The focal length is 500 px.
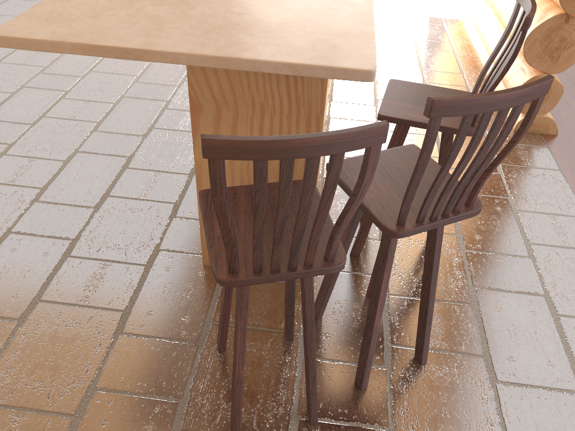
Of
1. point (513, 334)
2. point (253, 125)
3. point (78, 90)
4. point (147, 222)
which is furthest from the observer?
point (78, 90)

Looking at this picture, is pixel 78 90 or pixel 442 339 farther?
pixel 78 90

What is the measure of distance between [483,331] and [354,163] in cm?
111

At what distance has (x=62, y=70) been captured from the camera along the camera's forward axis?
424 centimetres

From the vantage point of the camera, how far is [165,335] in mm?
2211

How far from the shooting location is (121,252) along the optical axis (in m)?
2.60

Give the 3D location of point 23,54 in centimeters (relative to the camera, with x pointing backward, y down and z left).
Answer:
(-446, -144, 237)

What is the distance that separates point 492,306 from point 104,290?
6.18 ft

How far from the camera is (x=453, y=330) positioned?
2.31 metres

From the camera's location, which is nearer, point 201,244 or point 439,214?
point 439,214

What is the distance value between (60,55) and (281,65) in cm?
377

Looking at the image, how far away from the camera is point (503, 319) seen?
2.38 metres

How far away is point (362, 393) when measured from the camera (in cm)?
204

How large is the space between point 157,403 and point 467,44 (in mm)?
4781

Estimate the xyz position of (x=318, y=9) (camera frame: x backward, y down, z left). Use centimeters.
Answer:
(-187, -77, -12)

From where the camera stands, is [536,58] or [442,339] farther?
[536,58]

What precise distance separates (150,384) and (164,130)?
2.04 meters

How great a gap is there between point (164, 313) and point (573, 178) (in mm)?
2788

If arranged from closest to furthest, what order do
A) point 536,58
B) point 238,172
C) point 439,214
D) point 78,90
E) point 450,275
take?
point 439,214, point 238,172, point 450,275, point 536,58, point 78,90

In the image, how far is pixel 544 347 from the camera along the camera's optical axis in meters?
2.26

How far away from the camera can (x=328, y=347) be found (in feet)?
7.24

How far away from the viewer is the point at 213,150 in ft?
3.32

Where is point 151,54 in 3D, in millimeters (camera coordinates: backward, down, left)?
(-1501, -485, 409)
